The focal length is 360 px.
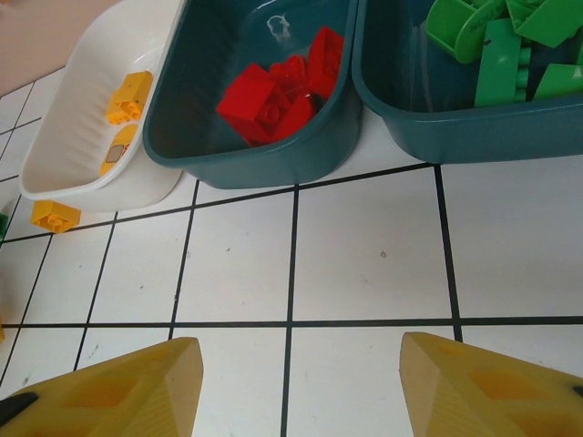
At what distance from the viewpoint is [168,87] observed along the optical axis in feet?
0.96

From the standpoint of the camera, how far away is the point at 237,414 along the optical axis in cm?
22.5

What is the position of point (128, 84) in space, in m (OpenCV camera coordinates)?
(-0.172, -0.146, 0.378)

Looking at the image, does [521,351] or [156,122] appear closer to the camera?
[521,351]

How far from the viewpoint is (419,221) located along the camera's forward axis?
222mm

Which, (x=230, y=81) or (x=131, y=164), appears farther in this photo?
(x=230, y=81)

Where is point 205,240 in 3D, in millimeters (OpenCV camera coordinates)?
(-70, 15, 293)

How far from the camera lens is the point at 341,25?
1.037 feet

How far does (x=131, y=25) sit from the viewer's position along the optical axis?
0.41 meters

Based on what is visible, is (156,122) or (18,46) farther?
(18,46)

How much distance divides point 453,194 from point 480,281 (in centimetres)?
5.5

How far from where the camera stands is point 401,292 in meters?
0.21

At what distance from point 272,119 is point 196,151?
0.09 m

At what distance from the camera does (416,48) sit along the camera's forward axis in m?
0.27

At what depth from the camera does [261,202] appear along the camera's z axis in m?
0.28

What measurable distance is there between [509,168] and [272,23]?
27.0 cm

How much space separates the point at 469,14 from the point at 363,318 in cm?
19.3

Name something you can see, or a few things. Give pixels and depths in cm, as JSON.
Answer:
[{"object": "teal bin", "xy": [255, 174], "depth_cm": 24.7}, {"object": "yellow lego", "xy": [55, 216], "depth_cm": 36.6}, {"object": "white bin", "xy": [82, 118], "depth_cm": 39.7}]
